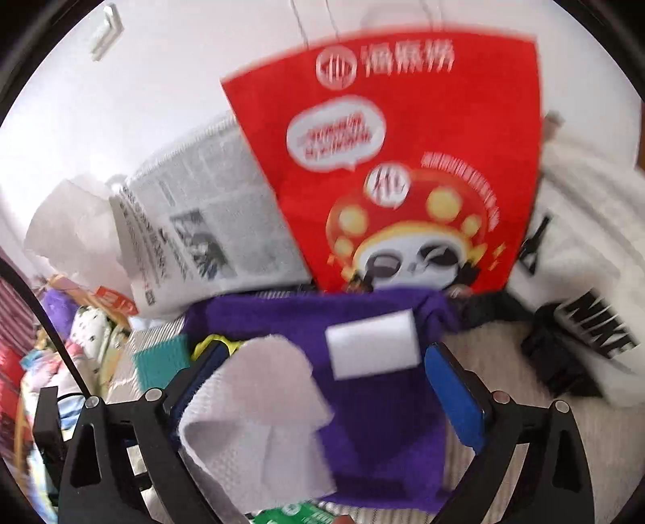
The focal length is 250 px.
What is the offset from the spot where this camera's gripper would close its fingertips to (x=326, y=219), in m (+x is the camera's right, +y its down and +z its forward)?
(-0.002, -0.086, 0.091)

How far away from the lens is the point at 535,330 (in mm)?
179

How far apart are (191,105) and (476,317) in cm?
41.3

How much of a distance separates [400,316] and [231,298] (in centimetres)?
22.6

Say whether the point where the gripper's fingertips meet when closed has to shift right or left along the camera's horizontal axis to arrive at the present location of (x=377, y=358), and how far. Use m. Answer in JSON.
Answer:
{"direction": "right", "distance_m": 0.044}

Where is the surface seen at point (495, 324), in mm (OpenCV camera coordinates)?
(190, 57, 231)

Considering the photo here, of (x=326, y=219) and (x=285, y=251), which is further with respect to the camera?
(x=285, y=251)

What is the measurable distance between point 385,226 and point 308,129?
0.342 feet

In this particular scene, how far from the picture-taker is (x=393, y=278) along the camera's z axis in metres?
0.249

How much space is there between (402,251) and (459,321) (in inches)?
4.06

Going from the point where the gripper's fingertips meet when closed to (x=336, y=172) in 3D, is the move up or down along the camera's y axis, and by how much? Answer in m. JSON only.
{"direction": "up", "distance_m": 0.117}

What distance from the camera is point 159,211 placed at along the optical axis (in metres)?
0.250

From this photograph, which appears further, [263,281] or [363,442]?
[263,281]

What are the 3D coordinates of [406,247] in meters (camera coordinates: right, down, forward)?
(0.072, -0.024, 0.219)

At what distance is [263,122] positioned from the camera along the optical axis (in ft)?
0.517

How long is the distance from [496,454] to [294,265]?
0.258m

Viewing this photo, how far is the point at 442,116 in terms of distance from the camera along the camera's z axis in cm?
13.0

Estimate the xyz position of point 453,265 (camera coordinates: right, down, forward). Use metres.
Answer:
(0.123, -0.009, 0.221)

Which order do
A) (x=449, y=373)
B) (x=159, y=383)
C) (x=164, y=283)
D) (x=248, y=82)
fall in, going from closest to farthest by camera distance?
(x=449, y=373) < (x=248, y=82) < (x=159, y=383) < (x=164, y=283)

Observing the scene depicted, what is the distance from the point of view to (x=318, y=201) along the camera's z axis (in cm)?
20.9

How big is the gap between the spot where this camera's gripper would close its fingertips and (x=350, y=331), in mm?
98

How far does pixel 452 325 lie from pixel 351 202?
0.530 feet

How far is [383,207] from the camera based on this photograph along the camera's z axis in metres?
0.197

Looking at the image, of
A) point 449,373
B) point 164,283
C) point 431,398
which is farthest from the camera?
point 164,283

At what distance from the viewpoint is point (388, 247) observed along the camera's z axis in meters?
0.225

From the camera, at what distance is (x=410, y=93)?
125mm

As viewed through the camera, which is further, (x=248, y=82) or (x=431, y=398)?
(x=431, y=398)
